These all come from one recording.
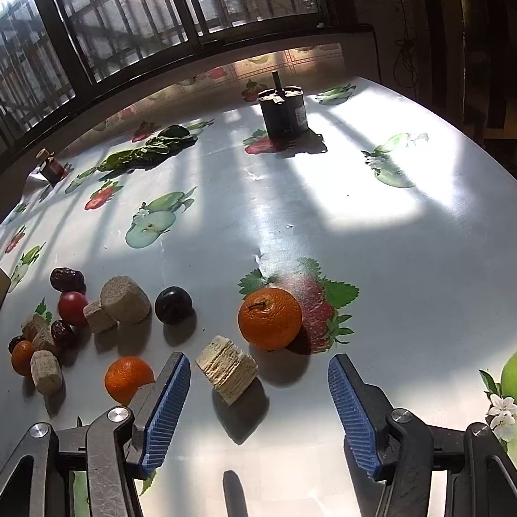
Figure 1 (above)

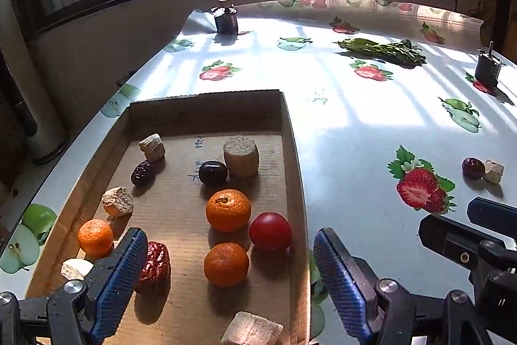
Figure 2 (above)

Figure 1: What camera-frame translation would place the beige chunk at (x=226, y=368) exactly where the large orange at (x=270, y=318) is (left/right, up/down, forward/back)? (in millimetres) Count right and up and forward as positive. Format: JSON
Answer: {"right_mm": 22, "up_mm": 23, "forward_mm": 12}
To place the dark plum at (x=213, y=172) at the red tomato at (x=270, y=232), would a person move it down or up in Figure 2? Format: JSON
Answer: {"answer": "down"}
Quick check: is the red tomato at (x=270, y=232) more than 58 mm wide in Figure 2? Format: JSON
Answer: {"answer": false}
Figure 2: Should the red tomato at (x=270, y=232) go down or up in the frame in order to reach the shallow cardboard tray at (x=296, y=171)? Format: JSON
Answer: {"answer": "up"}
